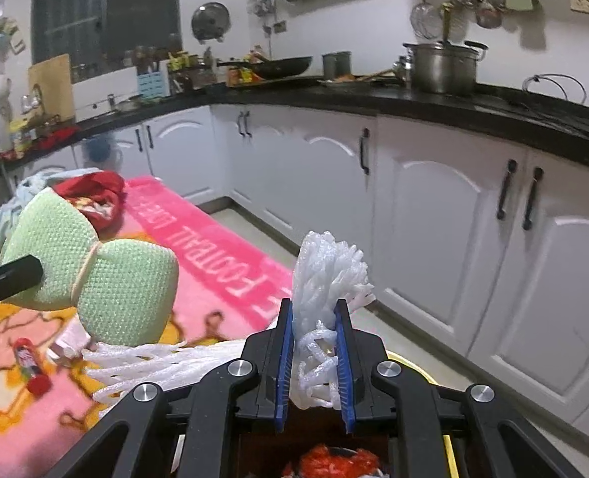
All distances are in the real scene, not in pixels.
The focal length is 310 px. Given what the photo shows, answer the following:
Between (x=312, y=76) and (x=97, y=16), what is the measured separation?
172.6 centimetres

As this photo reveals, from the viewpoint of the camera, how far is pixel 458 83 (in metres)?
0.770

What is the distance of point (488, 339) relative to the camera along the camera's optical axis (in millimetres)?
634

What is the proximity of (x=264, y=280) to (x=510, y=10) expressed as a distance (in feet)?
3.801

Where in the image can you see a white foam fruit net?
(326,275)

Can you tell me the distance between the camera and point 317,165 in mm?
998

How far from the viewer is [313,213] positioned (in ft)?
3.697

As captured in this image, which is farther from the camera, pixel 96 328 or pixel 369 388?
pixel 96 328

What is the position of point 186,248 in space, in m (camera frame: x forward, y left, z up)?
(0.481, 0.176, -0.015)

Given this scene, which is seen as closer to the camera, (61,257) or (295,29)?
(61,257)

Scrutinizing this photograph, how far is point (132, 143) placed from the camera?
144.1 centimetres

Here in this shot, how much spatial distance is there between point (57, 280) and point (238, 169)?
1.526 meters

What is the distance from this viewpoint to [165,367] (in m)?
0.106

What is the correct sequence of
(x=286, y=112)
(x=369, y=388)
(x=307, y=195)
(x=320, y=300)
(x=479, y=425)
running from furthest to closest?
(x=307, y=195) > (x=286, y=112) > (x=320, y=300) > (x=369, y=388) > (x=479, y=425)

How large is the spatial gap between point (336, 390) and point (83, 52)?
2.473 m

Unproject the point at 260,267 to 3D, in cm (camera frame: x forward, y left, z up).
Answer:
(42.0, 4.7, -3.9)

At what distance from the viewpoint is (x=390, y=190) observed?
2.514 feet

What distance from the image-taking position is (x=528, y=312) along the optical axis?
1.694 ft
